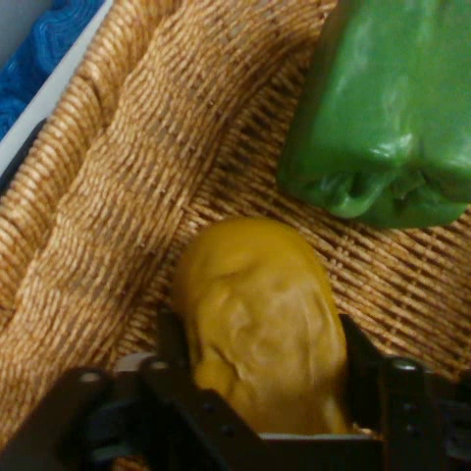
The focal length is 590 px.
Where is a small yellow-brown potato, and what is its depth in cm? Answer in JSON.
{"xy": [262, 319], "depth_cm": 15.6}
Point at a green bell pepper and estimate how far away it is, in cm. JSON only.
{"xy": [392, 107], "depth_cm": 18.1}
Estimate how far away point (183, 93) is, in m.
0.23
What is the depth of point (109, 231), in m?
0.22
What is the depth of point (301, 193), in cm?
21.7
